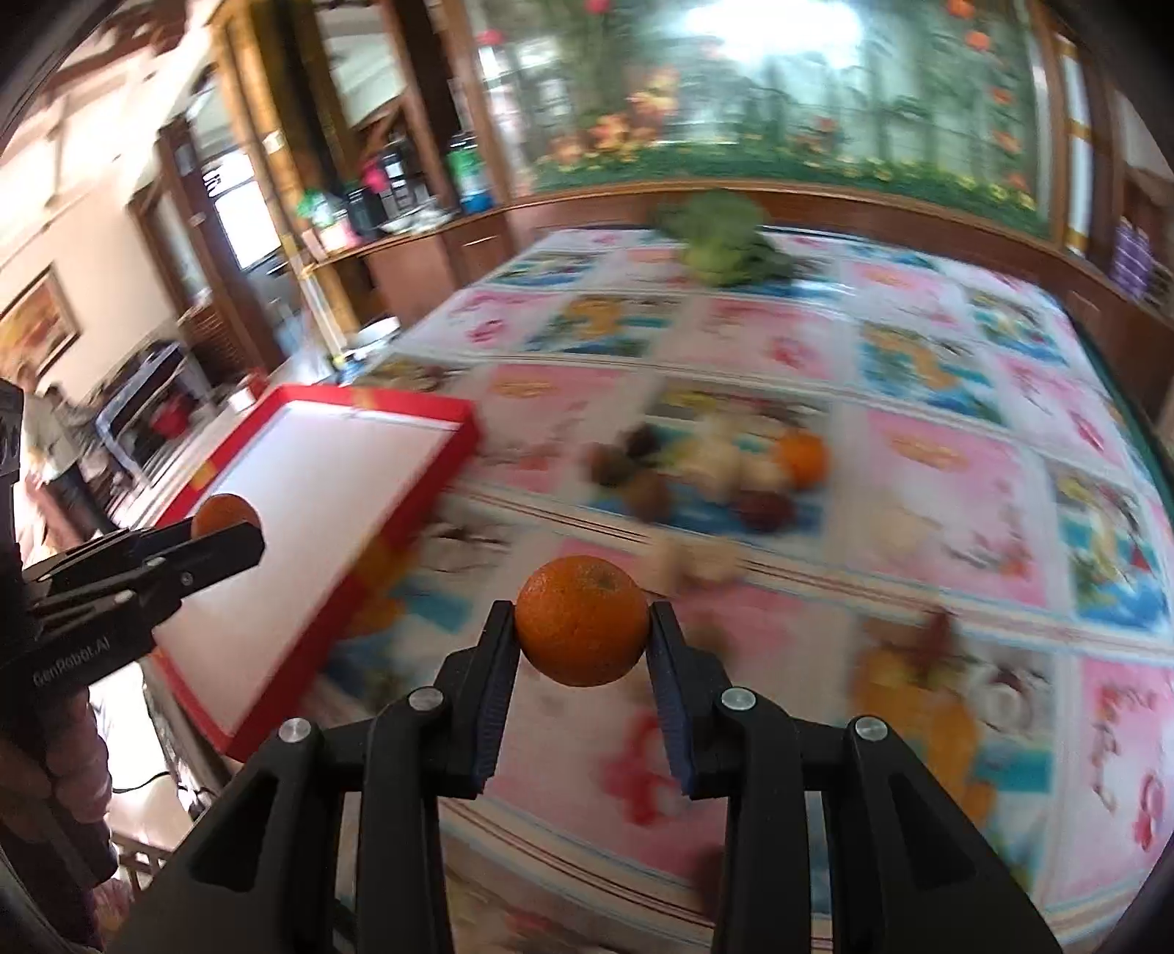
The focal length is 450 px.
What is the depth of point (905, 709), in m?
0.127
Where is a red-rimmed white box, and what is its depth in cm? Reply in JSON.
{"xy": [344, 472], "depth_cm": 29.1}
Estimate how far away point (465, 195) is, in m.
1.223
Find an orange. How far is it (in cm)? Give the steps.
Pixel: (580, 614)
Edge pixels: (515, 627), (646, 615)
Size in the image = √((646 - 515)² + (627 - 615)²) = 132 px
True size ≈ 3.2 cm
Distance from the camera = focal length × true size / size in the image = 450 × 3.2 / 132 = 10.9 cm
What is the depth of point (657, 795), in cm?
13.2
